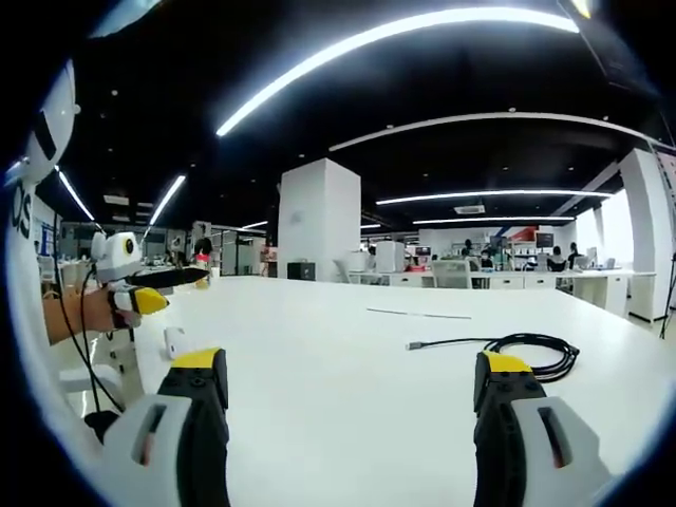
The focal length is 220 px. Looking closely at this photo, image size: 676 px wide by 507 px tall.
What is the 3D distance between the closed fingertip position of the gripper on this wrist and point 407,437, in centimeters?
9.2

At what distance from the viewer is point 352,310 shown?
0.63 metres

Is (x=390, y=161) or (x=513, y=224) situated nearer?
(x=390, y=161)

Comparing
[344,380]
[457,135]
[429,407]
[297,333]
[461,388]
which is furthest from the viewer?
[457,135]

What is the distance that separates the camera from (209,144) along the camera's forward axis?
2671mm

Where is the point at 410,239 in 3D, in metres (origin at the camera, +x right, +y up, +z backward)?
(1.462, 0.472, -5.330)

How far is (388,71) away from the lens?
5.510ft

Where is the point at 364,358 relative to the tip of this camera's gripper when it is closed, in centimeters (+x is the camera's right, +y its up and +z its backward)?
(0.9, -8.8, -17.0)

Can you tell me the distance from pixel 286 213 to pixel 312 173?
32.76 inches

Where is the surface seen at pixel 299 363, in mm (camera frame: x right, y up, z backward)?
(-69, -143, -274)

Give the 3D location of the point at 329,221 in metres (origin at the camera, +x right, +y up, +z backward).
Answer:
(-0.335, 0.579, -3.433)

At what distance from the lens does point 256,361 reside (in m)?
0.26

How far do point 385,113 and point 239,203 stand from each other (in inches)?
170.30

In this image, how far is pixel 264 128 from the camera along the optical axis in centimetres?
260.2

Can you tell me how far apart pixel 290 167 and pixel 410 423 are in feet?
13.85

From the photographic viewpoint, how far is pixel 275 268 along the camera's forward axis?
4.04 metres

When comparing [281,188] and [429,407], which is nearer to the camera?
[429,407]

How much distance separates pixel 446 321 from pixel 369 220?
197.86 inches

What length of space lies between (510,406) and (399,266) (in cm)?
282.6

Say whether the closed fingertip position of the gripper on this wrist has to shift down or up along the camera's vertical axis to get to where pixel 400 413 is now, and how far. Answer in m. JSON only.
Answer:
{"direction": "down", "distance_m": 0.086}

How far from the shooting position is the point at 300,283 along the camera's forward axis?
140.0 centimetres

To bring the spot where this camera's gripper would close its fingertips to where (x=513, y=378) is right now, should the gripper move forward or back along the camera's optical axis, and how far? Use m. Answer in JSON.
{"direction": "back", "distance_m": 0.065}

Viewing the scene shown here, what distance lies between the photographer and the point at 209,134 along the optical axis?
2445 millimetres

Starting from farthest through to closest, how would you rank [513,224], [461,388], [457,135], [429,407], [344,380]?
1. [513,224]
2. [457,135]
3. [344,380]
4. [461,388]
5. [429,407]

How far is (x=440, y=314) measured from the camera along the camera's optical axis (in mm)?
551

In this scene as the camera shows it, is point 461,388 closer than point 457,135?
Yes

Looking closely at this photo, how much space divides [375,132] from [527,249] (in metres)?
5.35
